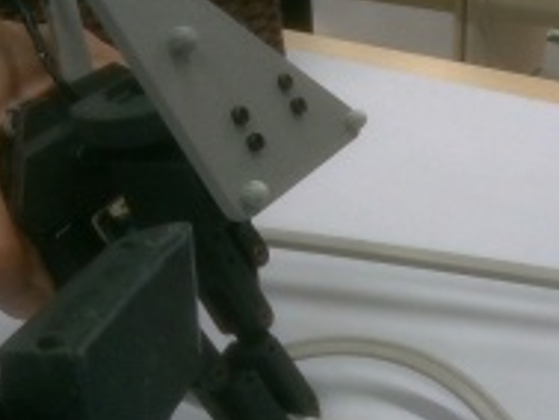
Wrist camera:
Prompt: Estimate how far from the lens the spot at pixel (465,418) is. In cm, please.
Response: 23.9 centimeters

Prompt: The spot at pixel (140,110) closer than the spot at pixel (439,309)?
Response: Yes

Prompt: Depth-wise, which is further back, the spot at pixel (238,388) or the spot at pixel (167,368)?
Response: The spot at pixel (238,388)

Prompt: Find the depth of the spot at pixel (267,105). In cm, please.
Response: 15.8 centimeters

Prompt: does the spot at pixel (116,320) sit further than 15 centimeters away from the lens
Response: No

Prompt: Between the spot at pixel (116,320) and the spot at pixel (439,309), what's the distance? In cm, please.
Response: 23.8 centimeters

